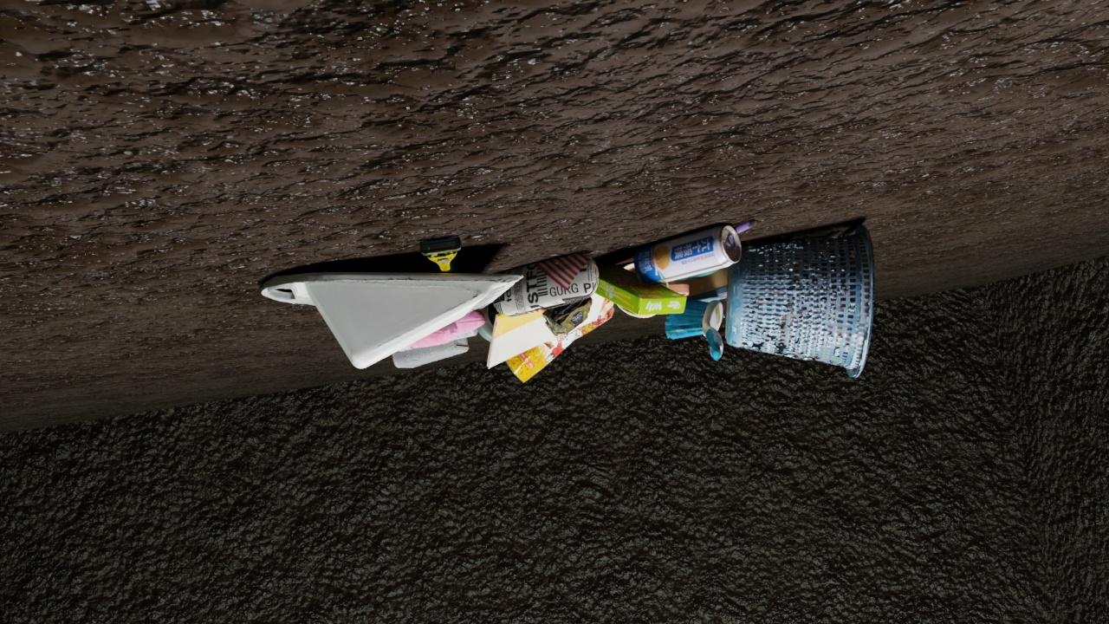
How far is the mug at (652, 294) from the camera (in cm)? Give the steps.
Edge pixels: (608, 275), (683, 311)
True span ≈ 13.0 cm
Apparent span = √((683 − 608)² + (311 − 275)²) = 83 px
Focal length ≈ 800 px
Depth = focal length × true span / apparent span = 800 × 13.0 / 83 = 125.3 cm
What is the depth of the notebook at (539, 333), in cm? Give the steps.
Edge pixels: (488, 352), (613, 303)
True span ≈ 20.5 cm
Apparent span = √((613 − 488)² + (352 − 303)²) = 134 px
Depth = focal length × true span / apparent span = 800 × 20.5 / 134 = 122.4 cm
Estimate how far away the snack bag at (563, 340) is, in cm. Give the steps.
Edge pixels: (513, 374), (609, 301)
True span ≈ 20.3 cm
Apparent span = √((609 − 513)² + (374 − 301)²) = 121 px
Depth = focal length × true span / apparent span = 800 × 20.3 / 121 = 134.2 cm
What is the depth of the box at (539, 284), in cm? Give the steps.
Edge pixels: (493, 303), (598, 277)
True span ≈ 14.5 cm
Apparent span = √((598 − 493)² + (303 − 277)²) = 108 px
Depth = focal length × true span / apparent span = 800 × 14.5 / 108 = 107.4 cm
